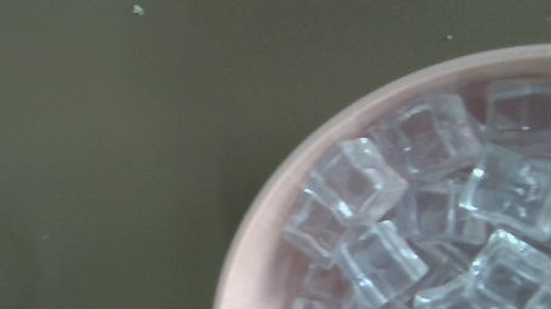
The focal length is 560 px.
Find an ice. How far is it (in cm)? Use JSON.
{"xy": [354, 181], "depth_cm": 18.9}
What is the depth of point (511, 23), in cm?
24.2
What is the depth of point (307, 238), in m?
0.208
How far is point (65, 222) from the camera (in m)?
0.313
